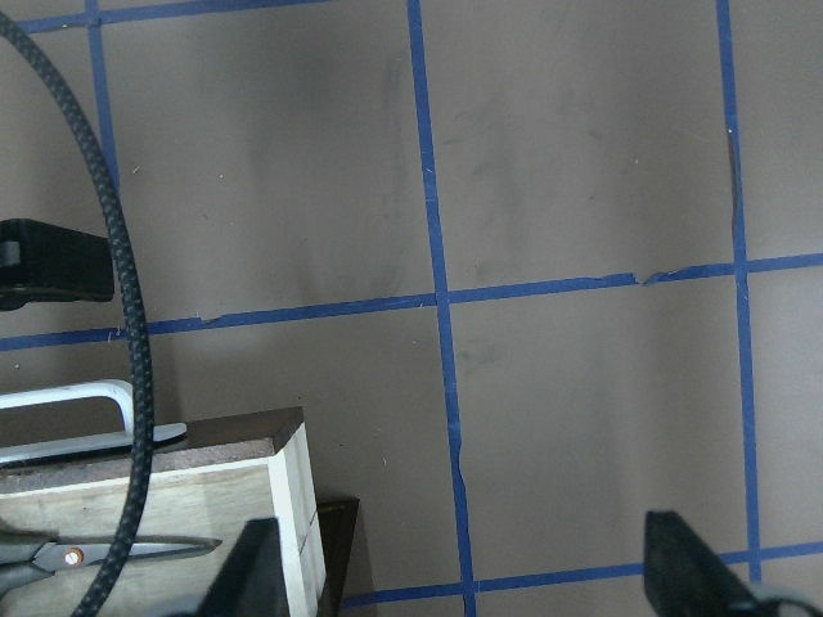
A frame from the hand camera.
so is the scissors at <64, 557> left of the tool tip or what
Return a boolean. true
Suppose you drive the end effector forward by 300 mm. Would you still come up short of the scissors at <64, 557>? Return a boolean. false
